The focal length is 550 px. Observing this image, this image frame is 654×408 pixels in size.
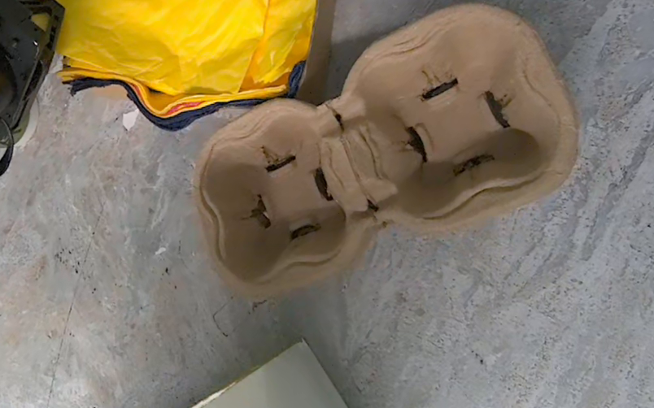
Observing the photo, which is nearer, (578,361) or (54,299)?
(578,361)

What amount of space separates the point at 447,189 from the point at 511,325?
0.096 m

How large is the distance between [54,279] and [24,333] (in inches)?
2.41

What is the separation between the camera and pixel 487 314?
385 millimetres

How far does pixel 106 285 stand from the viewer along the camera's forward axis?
45.6 centimetres

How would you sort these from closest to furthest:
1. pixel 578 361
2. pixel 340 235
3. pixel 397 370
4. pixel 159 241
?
1. pixel 340 235
2. pixel 578 361
3. pixel 397 370
4. pixel 159 241

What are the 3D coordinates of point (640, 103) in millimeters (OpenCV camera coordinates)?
(168, -56, 366)

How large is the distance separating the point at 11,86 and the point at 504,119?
1.002 feet

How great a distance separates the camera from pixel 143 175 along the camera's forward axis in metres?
0.449

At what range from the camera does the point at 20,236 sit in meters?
0.484

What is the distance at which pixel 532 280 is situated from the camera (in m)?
0.379

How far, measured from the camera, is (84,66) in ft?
1.280

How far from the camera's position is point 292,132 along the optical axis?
0.364 metres

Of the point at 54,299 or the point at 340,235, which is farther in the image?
the point at 54,299

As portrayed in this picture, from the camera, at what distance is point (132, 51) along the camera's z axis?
40.0 cm

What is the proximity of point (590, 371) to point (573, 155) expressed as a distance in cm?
12.9

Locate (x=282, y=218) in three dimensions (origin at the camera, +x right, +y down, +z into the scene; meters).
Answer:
(-0.034, 0.008, 0.395)

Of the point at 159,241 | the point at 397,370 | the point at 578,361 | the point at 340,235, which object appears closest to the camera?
the point at 340,235

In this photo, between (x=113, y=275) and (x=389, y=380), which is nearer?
(x=389, y=380)

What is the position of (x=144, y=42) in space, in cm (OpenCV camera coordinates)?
(-14.2, -11.9, 40.3)

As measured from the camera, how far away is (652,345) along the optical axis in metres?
0.364

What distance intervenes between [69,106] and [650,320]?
444 millimetres

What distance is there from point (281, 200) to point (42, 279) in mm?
256
